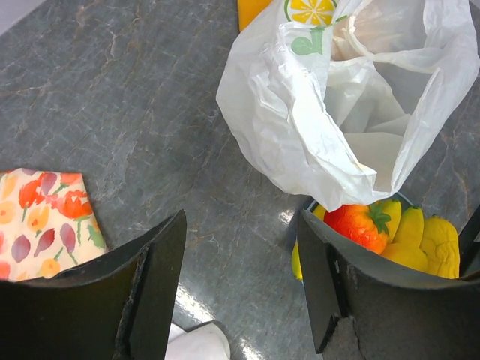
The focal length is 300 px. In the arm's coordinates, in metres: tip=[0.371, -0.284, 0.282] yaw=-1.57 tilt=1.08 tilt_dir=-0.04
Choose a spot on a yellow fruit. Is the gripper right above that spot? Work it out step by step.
Yellow fruit: pixel (409, 234)
Spot straight below the gripper: (228, 231)
Gap right in the picture ≈ 0.221 m
Gap up in the picture ≈ -0.006 m
Picture right, in the arm's axes = (cos(yaw), sin(yaw)) = (cos(-1.57), sin(-1.57)) = (0.001, -1.000)
Picture up, in the arm's axes = (-sin(yaw), cos(yaw)) = (1.000, 0.001)
Move = gap right · picture right + gap up · picture up = 0.221 · (0.001, -1.000) + (-0.006) · (1.000, 0.001) = (-0.006, -0.221) m
New position = tip + move = (0.371, -0.284) + (-0.006, -0.221) = (0.365, -0.505) m
Length of the move = √((-0.006)² + (-0.221)²) = 0.221 m
Lined up (within 0.02 m)? 0.221 ≥ 0.02, so no
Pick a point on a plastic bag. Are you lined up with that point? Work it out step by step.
Plastic bag: pixel (292, 73)
Spot straight below the gripper: (228, 231)
Gap right in the picture ≈ 0.032 m
Gap up in the picture ≈ 0.089 m
Picture right, in the arm's axes = (cos(yaw), sin(yaw)) = (cos(-1.57), sin(-1.57)) = (0.001, -1.000)
Picture up, in the arm's axes = (-sin(yaw), cos(yaw)) = (1.000, 0.001)
Move = gap right · picture right + gap up · picture up = 0.032 · (0.001, -1.000) + 0.089 · (1.000, 0.001) = (0.089, -0.032) m
New position = tip + move = (0.371, -0.284) + (0.089, -0.032) = (0.460, -0.316) m
Length of the move = √(0.089² + (-0.032)²) = 0.095 m
Lined up (within 0.02 m)? 0.095 ≥ 0.02, so no
